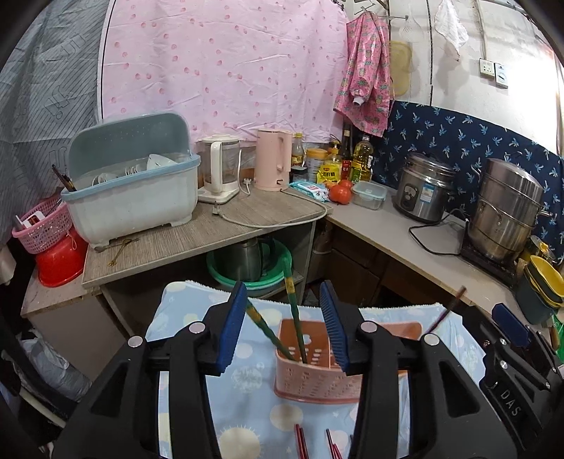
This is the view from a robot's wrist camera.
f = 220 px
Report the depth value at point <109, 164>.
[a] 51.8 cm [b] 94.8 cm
[a] 51.8 cm
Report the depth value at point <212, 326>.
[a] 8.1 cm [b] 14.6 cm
[a] 8.1 cm
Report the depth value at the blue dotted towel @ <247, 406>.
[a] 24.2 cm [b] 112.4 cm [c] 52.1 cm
[a] 24.2 cm
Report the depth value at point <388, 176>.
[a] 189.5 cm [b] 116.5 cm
[b] 116.5 cm
